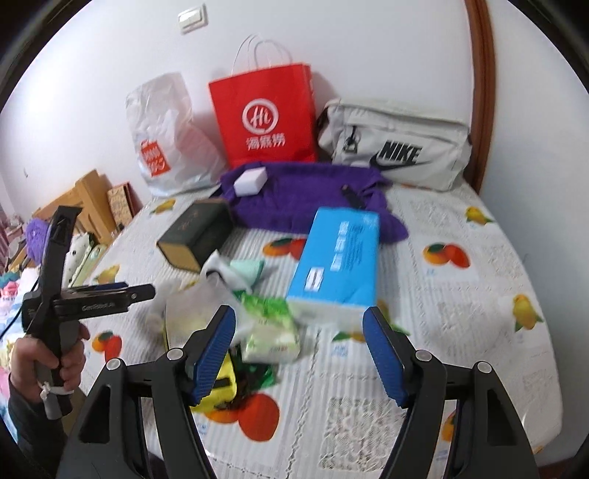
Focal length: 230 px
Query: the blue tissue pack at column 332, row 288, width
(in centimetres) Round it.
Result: 8 centimetres wide.
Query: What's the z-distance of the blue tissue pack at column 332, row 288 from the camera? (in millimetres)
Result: The blue tissue pack at column 332, row 288 sits about 215 millimetres away.
